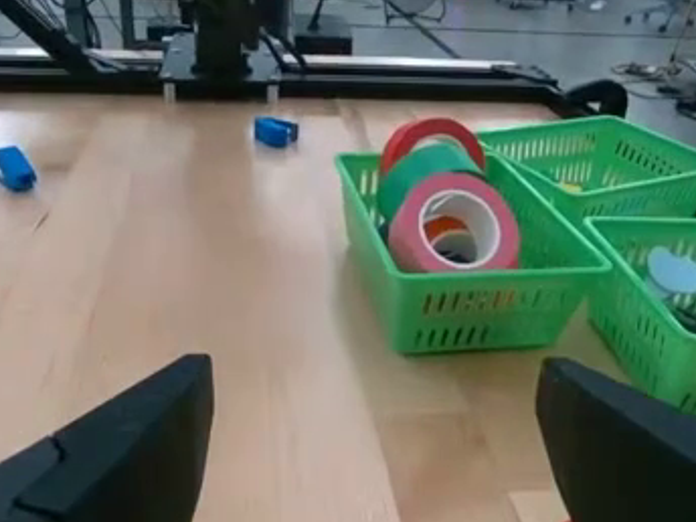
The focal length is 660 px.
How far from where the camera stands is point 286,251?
42.7 centimetres

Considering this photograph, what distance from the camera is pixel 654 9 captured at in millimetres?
3923

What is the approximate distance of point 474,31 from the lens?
3581 millimetres

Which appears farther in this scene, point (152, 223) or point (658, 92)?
point (658, 92)

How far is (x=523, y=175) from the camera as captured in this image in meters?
0.434

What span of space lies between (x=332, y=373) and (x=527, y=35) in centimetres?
361.4

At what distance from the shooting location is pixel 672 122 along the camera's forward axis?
9.880ft

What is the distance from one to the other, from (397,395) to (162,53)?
579mm

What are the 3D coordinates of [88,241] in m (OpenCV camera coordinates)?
(-0.168, -0.012, 0.417)

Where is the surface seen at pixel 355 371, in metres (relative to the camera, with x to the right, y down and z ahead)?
(0.003, 0.056, 0.329)

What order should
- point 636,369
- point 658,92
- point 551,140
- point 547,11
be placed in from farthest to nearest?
point 547,11 > point 658,92 > point 551,140 > point 636,369

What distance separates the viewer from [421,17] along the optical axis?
3.750 metres

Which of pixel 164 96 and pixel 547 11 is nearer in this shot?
pixel 164 96

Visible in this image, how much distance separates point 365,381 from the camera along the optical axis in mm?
324

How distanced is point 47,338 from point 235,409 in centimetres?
11.2

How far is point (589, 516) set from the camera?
0.089 metres

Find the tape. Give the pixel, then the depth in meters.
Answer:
(448,219), 0.348 meters

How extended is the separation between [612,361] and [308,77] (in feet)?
1.575
